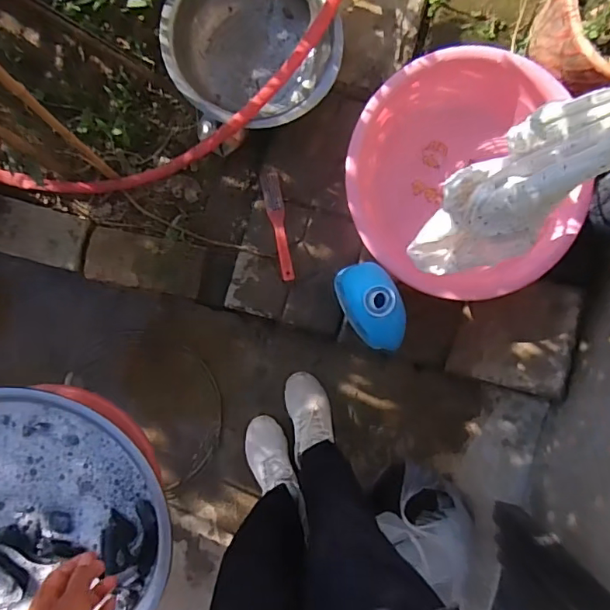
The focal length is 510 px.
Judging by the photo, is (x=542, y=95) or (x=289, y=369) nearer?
(x=542, y=95)

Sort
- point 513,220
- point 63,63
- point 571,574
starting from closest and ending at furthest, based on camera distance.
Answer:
1. point 513,220
2. point 571,574
3. point 63,63

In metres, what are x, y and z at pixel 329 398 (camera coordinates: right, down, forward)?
(0.054, 0.208, 1.124)

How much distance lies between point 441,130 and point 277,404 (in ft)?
2.198

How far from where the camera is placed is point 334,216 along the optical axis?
3.557ft

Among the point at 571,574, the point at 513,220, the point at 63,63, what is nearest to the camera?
the point at 513,220

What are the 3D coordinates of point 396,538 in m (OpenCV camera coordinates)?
(0.182, 0.468, 1.013)

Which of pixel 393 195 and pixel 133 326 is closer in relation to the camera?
pixel 393 195

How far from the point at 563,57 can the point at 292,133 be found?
1.703ft

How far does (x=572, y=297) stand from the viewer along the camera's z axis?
1080 mm

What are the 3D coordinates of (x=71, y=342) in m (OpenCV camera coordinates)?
(-0.510, 0.082, 1.108)

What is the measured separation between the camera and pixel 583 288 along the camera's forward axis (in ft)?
3.501

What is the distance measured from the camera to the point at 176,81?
97.1 cm

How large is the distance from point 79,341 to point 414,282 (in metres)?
0.727

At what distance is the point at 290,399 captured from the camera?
1.106 metres

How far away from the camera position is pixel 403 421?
1146mm

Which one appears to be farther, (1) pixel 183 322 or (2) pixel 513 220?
(1) pixel 183 322

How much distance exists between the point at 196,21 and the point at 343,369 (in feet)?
2.592

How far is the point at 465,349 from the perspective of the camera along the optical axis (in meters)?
1.091

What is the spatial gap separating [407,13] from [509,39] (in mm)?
220

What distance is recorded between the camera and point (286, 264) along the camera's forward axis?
1066 millimetres

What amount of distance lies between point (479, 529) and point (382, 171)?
2.665ft

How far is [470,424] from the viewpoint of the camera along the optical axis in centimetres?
114.2
